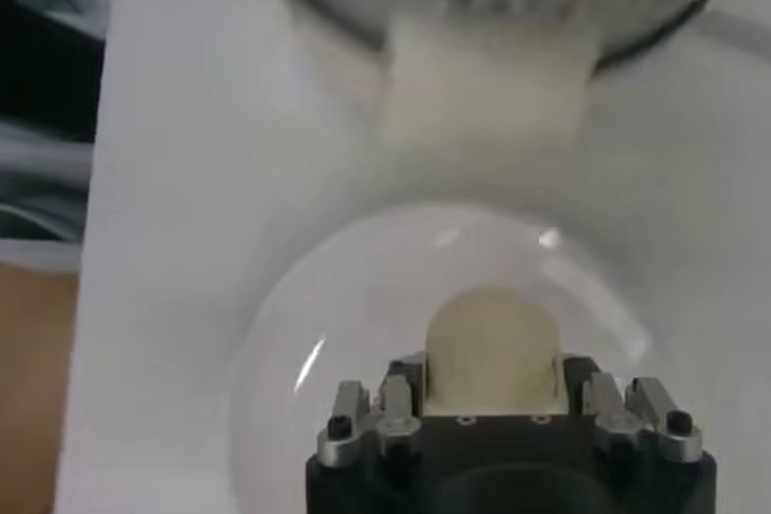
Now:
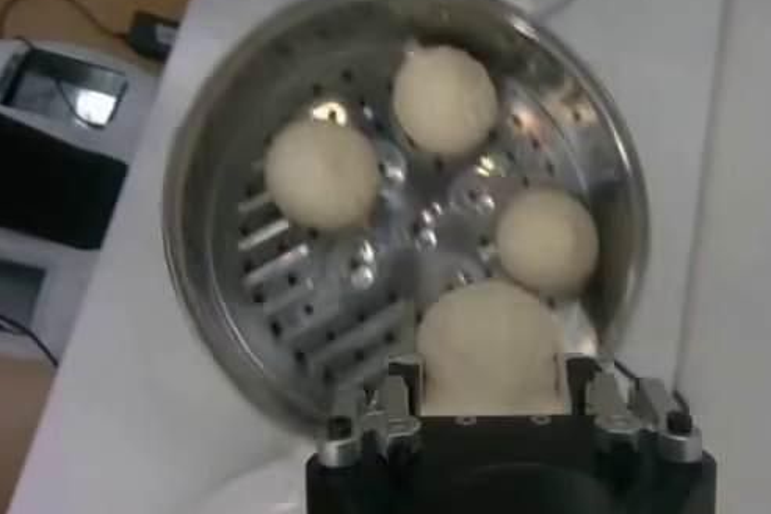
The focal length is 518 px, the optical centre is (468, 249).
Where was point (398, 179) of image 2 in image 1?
out of view
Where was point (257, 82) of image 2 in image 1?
out of view
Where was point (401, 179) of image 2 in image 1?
out of view
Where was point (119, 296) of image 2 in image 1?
[142, 62]
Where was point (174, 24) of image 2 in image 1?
out of view
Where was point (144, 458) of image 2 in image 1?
[214, 244]
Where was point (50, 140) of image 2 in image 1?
[55, 23]
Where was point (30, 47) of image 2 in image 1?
out of view
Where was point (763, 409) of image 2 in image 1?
out of view
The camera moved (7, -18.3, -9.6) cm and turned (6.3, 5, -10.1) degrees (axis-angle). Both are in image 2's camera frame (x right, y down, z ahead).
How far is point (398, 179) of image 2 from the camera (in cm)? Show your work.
Same point in image 1: out of view, so can't triangulate
Estimated depth ≈ 38.5 cm
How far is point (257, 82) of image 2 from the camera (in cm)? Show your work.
Same point in image 1: out of view, so can't triangulate
Estimated depth ≈ 34.1 cm
